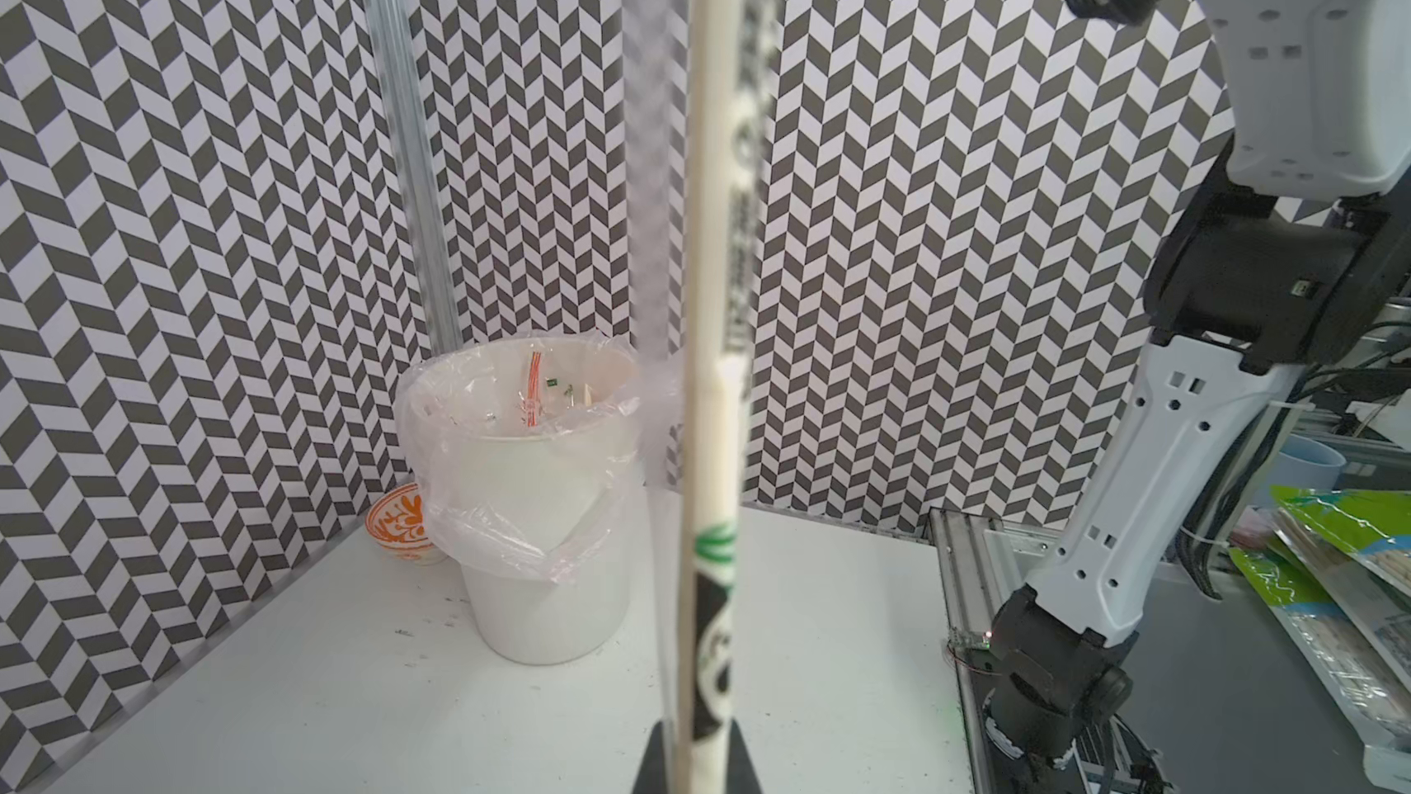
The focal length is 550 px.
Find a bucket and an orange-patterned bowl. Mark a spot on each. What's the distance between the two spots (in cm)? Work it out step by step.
Bucket: pixel (523, 460), depth ≈ 39.1 cm
Orange-patterned bowl: pixel (397, 530), depth ≈ 59.4 cm
Gap across the image ≈ 20.6 cm
Depth gap = 59.4 - 39.1 = 20.3 cm
Distance = sqrt(gap across the image^2 + depth gap^2) = sqrt(20.6^2 + 20.3^2) = 28.9 cm
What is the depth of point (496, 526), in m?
0.40
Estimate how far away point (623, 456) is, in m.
0.43
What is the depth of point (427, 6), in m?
0.60
